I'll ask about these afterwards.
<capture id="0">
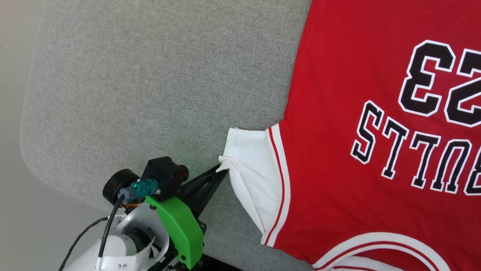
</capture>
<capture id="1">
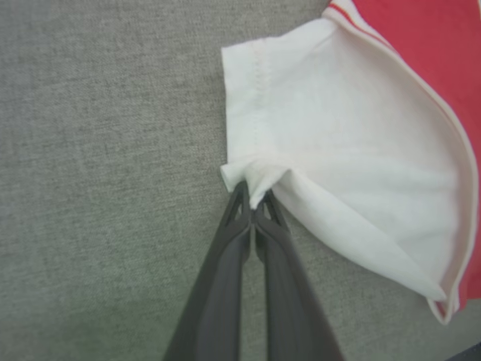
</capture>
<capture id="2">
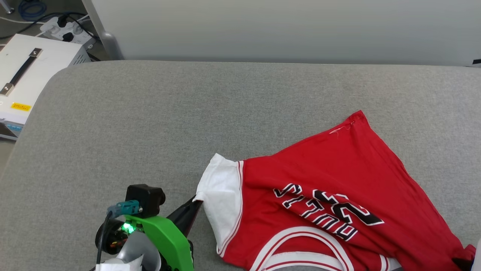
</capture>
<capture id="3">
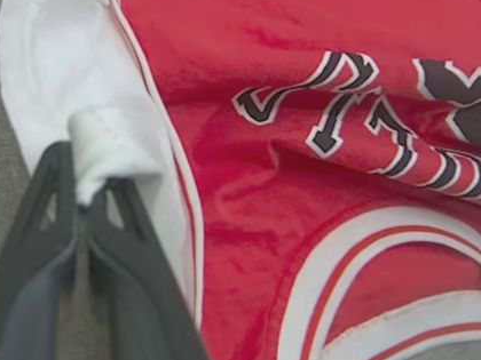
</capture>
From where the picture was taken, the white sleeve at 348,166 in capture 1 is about 11.0 cm away.
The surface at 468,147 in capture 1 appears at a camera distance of 11.5 cm.
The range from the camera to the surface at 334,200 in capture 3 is 26.5 cm.
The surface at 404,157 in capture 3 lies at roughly 26.2 cm from the camera.
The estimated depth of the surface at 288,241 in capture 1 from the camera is 7.4 cm.
